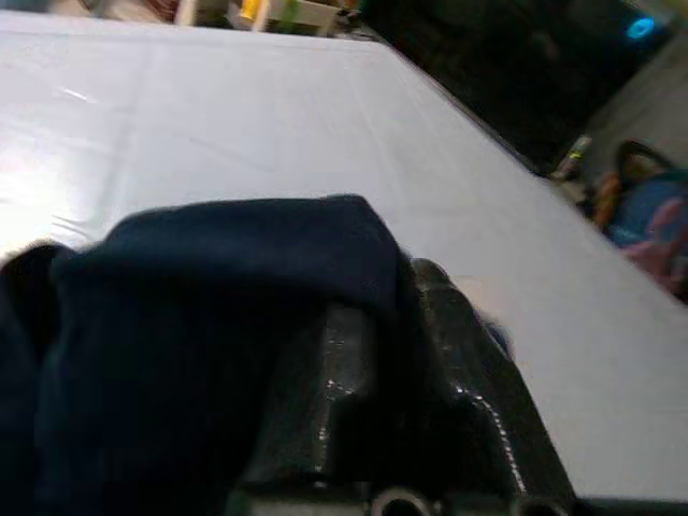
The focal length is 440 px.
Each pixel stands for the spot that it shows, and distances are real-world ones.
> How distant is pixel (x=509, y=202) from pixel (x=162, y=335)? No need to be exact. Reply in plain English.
Estimated: 18 in.
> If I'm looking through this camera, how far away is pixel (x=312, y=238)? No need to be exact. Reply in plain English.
Roughly 3 in.
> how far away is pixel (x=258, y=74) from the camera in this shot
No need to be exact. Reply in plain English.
Close to 16 in.
